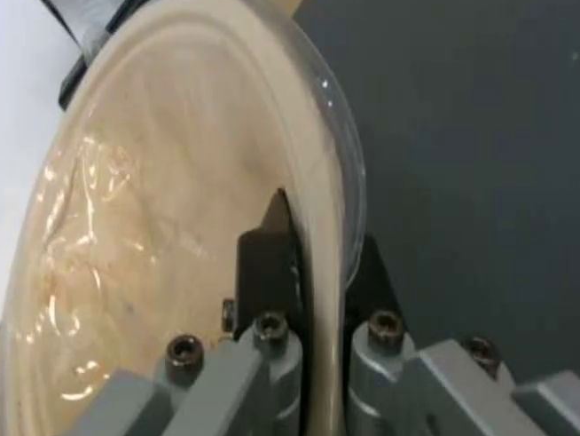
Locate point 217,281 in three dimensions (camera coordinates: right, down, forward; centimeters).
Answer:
(-3.2, 2.1, 19.0)

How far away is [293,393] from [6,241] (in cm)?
65.5

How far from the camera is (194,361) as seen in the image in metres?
0.09

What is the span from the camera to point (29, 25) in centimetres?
53.4

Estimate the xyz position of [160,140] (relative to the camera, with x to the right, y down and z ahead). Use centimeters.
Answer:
(-5.7, -2.5, 18.6)

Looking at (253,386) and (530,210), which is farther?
(530,210)

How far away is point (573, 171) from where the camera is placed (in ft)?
0.51

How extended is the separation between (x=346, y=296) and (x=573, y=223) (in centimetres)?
8.7

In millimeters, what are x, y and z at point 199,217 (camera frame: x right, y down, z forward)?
(-40, 0, 188)

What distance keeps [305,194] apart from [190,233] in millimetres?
87

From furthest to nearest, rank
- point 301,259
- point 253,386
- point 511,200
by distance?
point 511,200 → point 301,259 → point 253,386

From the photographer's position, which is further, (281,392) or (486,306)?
(486,306)

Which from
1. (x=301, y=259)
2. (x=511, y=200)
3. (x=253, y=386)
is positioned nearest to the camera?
(x=253, y=386)

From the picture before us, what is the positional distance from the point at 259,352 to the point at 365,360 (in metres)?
0.02

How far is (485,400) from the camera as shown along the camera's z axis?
0.08 m

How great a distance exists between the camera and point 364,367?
97 mm

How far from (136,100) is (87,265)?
0.06 m

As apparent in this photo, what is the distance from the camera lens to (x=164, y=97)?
0.579ft

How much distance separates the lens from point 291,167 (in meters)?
0.12

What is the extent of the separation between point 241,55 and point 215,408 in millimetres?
92

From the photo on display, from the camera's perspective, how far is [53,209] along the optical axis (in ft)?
0.67

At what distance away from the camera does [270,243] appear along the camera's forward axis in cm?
12.0

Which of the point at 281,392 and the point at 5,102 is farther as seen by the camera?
the point at 5,102
